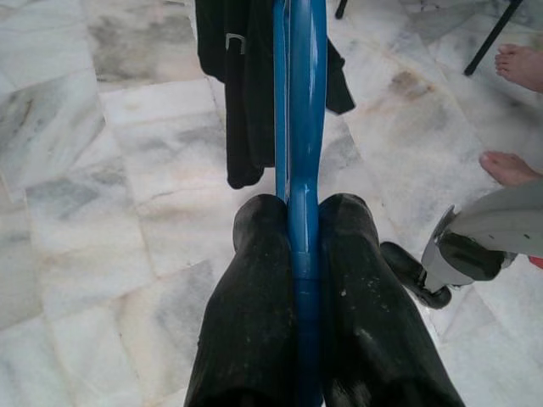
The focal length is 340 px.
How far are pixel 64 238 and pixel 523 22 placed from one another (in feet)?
4.573

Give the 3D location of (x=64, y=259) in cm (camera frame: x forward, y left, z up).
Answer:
(79.3, 49.1, -12.9)

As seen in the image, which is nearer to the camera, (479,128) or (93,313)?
(93,313)

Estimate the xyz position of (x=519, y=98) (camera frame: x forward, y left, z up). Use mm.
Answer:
(919, -675, 290)

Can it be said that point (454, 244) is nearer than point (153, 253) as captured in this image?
Yes

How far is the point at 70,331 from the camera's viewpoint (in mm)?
743

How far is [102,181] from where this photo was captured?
2.794ft

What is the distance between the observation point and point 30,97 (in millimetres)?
936

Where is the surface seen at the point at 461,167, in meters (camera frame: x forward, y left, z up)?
(0.858, -0.482, 0.095)

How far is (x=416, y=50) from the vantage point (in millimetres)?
971

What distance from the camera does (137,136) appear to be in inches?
34.93

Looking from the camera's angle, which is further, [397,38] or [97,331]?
[397,38]

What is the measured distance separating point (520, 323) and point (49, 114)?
128.2 cm

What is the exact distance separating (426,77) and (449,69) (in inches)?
2.90

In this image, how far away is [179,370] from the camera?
71.9 cm

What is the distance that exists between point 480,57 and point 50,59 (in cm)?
120.6

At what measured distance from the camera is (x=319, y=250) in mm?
81

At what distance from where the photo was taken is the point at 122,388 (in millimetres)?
706

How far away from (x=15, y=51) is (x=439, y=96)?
121.8 cm

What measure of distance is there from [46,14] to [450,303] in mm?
1374

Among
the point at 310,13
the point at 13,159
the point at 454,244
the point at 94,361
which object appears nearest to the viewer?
the point at 310,13

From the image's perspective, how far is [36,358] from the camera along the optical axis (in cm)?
72.8

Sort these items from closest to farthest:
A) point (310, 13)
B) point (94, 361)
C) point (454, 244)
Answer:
point (310, 13), point (454, 244), point (94, 361)
